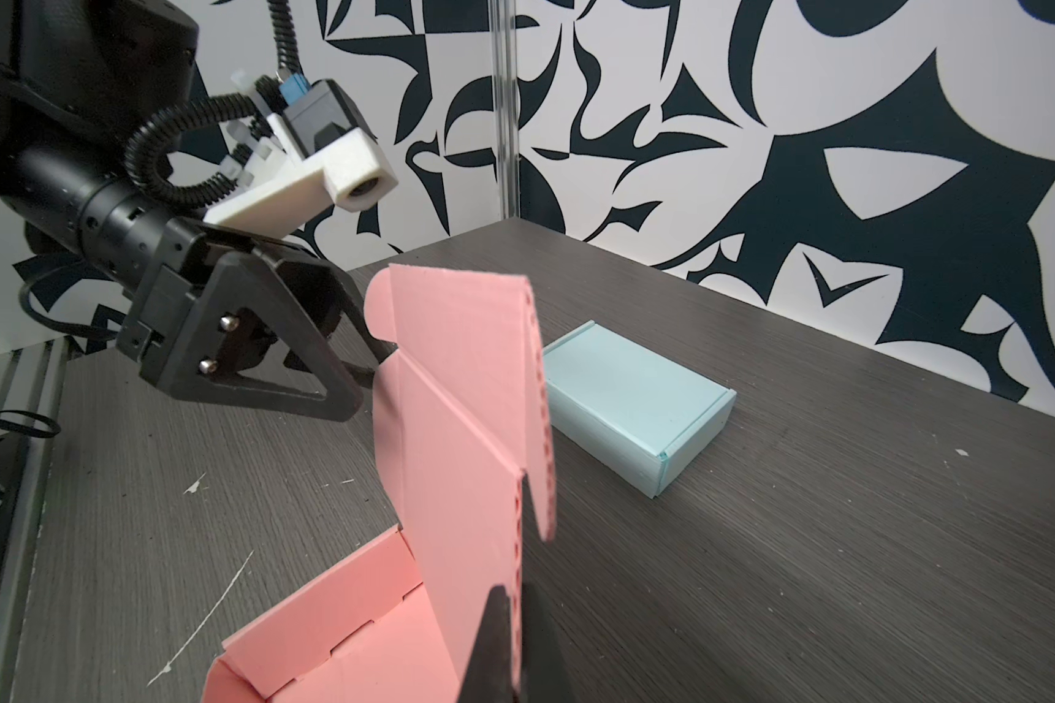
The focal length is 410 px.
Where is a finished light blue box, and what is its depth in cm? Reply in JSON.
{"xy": [640, 410], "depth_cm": 32.6}
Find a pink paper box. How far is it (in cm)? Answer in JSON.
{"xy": [354, 658], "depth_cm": 23.2}
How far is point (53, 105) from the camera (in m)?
0.176
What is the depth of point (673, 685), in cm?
22.0
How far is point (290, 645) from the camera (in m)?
0.220
